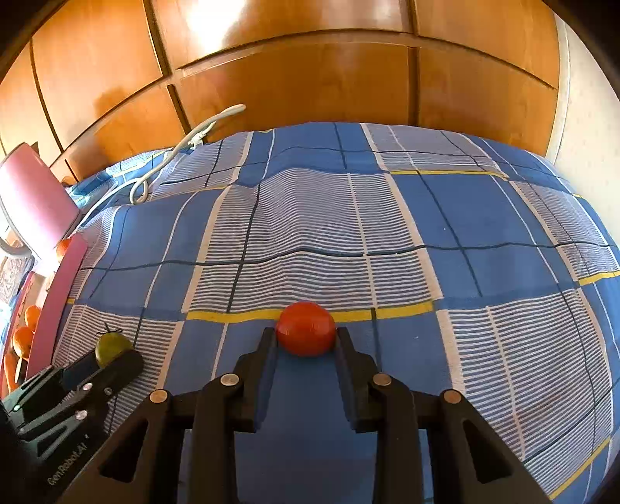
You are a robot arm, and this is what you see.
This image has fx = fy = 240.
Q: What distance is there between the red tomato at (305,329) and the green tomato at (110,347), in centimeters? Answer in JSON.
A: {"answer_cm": 13}
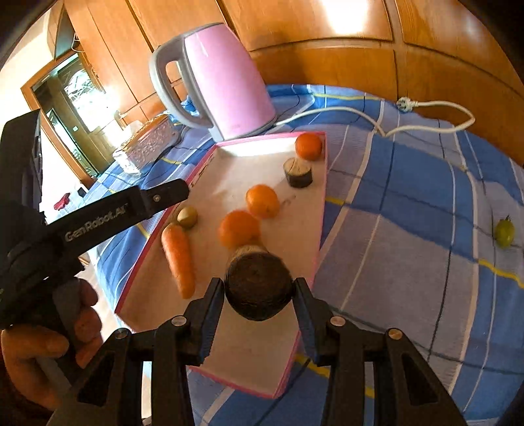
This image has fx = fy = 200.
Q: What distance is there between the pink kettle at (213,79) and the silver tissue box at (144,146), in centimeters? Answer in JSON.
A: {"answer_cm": 27}
